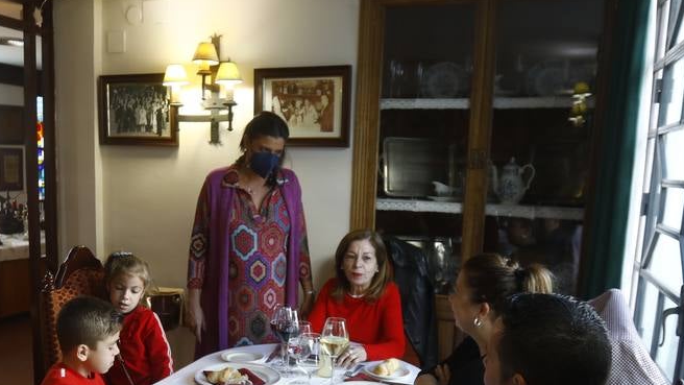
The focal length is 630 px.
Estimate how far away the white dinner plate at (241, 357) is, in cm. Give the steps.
Edges: (219, 356), (268, 354)
Physical size ~ 17.8 cm
Size in pixels = sqrt((268 - 219)**2 + (356 - 354)**2) = 49 px
Distance from the camera = focal length * physical size / size in pixels = 630 * 17.8 / 49 = 228.9 cm
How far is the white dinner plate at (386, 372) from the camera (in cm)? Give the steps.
Edges: (360, 366), (416, 376)
Physical size ~ 19.5 cm
Size in pixels = sqrt((416 - 360)**2 + (376 - 366)**2) = 57 px
Distance from the camera = focal length * physical size / size in pixels = 630 * 19.5 / 57 = 215.5 cm
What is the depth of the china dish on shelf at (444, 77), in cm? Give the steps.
Edges: (421, 79), (467, 79)
Physical size ~ 25.6 cm
Size in pixels = 467 - 421 = 46 px
Distance from the camera = focal length * physical size / size in pixels = 630 * 25.6 / 46 = 350.6 cm
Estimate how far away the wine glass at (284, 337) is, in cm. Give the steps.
Edges: (275, 310), (290, 362)
Physical size ~ 18.0 cm
Size in pixels = sqrt((290 - 275)**2 + (362 - 310)**2) = 54 px
Distance from the camera = focal length * physical size / size in pixels = 630 * 18.0 / 54 = 210.0 cm
